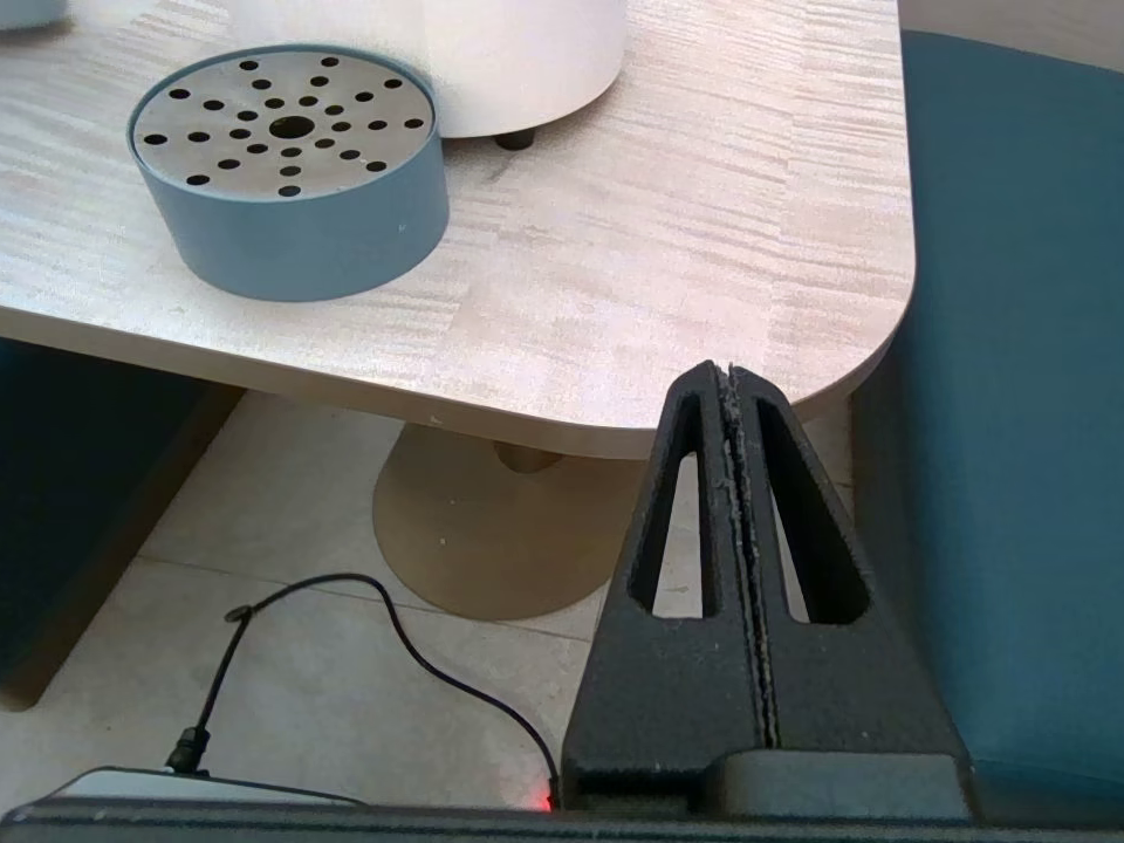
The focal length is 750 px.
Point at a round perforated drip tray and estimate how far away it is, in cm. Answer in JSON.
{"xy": [282, 124], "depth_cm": 31.0}
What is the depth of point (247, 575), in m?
0.97
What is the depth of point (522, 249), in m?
0.34
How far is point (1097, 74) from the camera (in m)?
1.17
